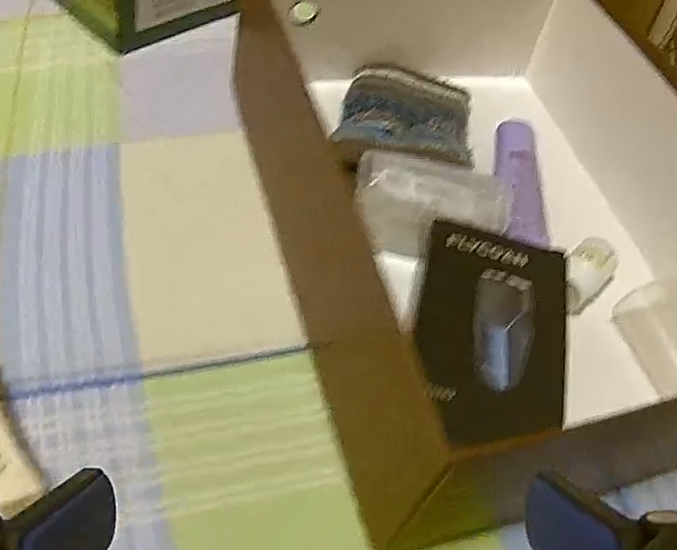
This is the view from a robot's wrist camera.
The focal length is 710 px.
| camera depth of the spot at pixel [76, 67] | 48.9 centimeters. |
| distance from camera to the spot at pixel [326, 165] | 29.8 centimeters. |
| the spot at pixel [602, 75] camera depth | 46.7 centimeters. |
| the spot at pixel [311, 196]/the spot at pixel [348, 26] farther from lens | The spot at pixel [348, 26]. |
| camera-to-spot at pixel [70, 258] distance | 38.3 centimeters. |
| real distance the spot at pixel [326, 165] to the spot at pixel [656, 66] | 25.7 centimeters. |
| straight-line distance the spot at pixel [76, 67] to the spot at pixel [70, 258] | 18.4 centimeters. |
